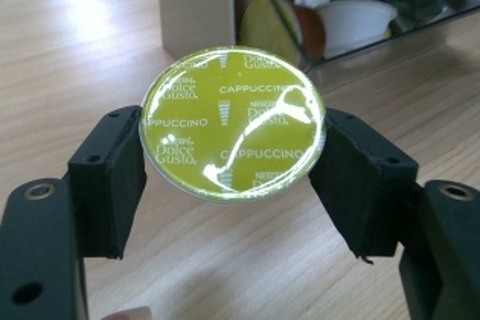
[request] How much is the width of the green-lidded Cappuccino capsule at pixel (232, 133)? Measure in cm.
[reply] 4.9 cm.
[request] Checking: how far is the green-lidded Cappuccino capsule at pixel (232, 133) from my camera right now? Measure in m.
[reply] 0.087 m.
